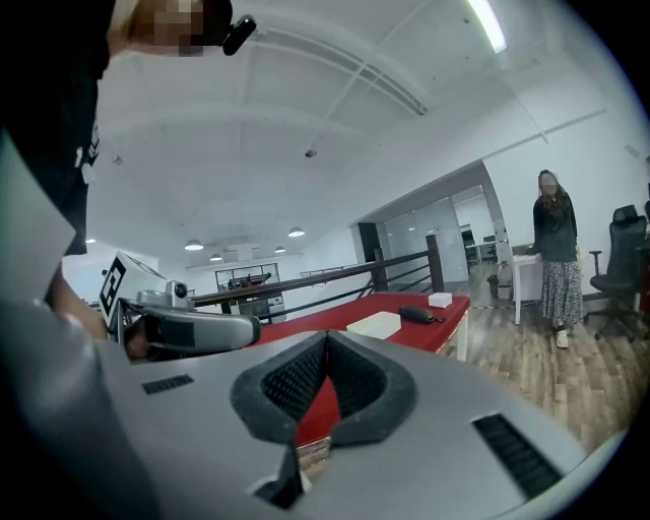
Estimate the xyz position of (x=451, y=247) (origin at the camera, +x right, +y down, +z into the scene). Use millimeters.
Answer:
(3630, -181, 3743)

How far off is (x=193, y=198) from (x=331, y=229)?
14.853 ft

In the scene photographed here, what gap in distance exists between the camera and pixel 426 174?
7.665ft

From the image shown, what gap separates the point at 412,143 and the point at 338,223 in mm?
3122

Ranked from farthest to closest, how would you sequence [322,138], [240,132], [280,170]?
[280,170] > [322,138] > [240,132]

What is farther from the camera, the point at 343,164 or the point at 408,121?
the point at 343,164

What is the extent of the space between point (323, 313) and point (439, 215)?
15.449ft

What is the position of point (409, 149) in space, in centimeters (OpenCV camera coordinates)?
(163.9, -206.0, 247.0)

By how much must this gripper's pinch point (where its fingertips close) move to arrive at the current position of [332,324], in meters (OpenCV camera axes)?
(0.039, 0.366, 0.744)

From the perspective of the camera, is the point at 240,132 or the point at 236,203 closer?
the point at 240,132

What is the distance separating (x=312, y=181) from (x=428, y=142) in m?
3.159

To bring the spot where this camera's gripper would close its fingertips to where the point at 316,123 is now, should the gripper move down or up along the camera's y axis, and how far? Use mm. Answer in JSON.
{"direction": "up", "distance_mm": 2546}

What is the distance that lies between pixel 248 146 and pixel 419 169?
345.3cm

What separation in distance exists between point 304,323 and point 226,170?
12.807ft

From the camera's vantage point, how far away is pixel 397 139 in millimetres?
2614

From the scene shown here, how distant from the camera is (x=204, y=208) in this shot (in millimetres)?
4042

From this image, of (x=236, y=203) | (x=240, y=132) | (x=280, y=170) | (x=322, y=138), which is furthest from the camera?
(x=236, y=203)

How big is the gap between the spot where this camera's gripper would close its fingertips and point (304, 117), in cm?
332.6

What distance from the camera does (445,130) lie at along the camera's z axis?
178.4 centimetres

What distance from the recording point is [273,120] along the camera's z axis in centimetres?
213.8

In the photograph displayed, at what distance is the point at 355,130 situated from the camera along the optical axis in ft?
8.876

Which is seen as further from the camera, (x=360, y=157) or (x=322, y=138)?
(x=360, y=157)

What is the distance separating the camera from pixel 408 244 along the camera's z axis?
4993 mm

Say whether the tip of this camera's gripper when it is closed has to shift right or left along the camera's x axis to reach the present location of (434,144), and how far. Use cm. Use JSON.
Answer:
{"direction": "right", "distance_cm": 190.8}

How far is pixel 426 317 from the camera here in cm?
59.5

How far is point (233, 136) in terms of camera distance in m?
2.230

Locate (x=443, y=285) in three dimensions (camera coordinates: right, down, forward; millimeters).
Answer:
(2221, 620, 2480)
